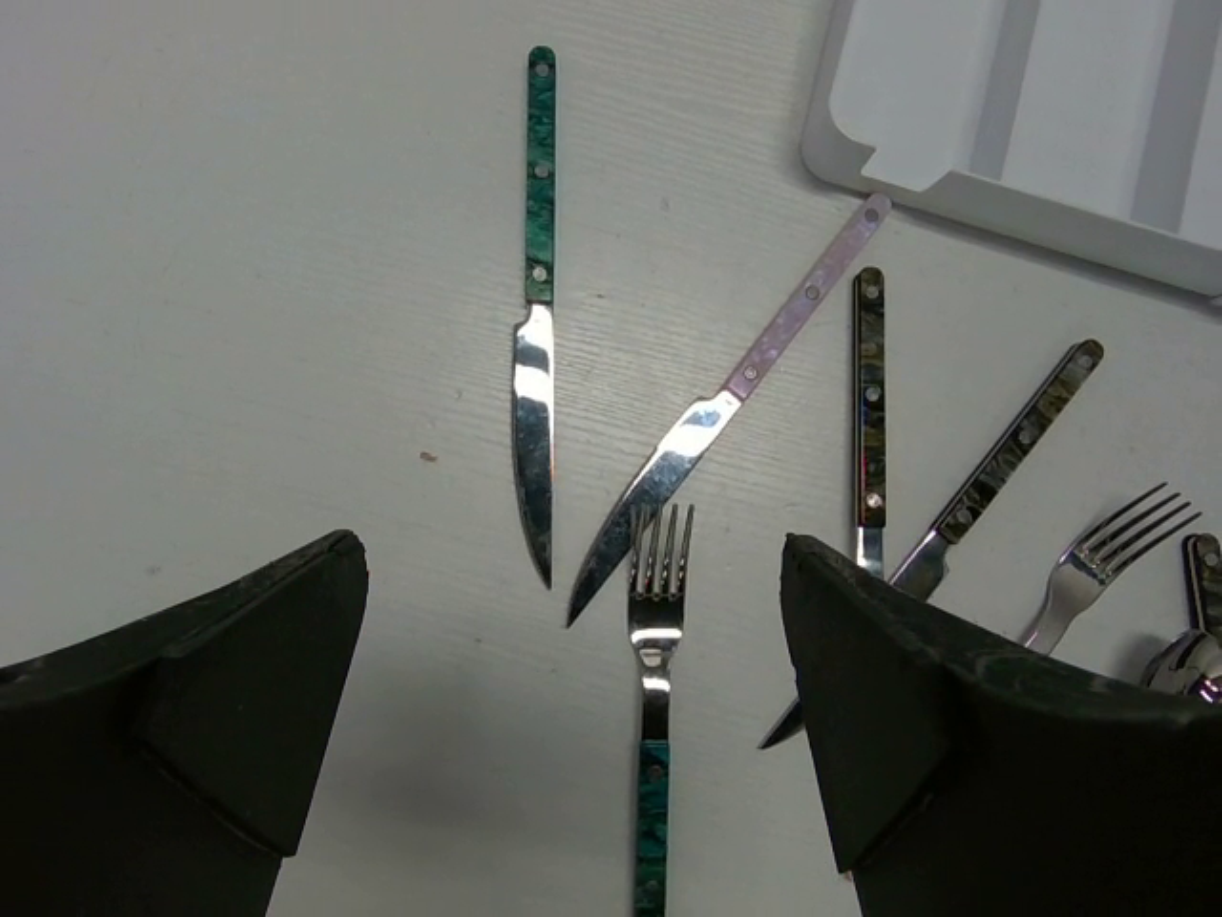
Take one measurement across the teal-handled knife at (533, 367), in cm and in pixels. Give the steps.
True span ≈ 22.3 cm
Edge pixels: (532, 558), (535, 48)
Span in pixels = √((535 − 532)² + (558 − 48)²) = 510 px
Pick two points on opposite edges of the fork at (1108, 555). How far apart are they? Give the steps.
True span ≈ 9.0 cm
Edge pixels: (1031, 626), (1176, 493)
Span in pixels = √((1176 − 1031)² + (626 − 493)²) = 197 px
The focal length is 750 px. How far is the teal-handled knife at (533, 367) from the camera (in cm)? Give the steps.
Depth = focal length × true span / span in pixels = 750 × 22.3 / 510 = 32.8 cm
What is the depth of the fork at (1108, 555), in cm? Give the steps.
Depth = focal length × true span / span in pixels = 750 × 9.0 / 197 = 34.3 cm
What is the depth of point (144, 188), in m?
0.317
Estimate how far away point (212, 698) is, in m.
0.093
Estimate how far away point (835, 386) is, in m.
0.332
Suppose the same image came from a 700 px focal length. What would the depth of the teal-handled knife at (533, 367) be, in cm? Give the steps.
Depth = focal length × true span / span in pixels = 700 × 22.3 / 510 = 30.6 cm
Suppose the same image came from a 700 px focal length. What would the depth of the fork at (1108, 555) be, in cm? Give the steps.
Depth = focal length × true span / span in pixels = 700 × 9.0 / 197 = 32.0 cm
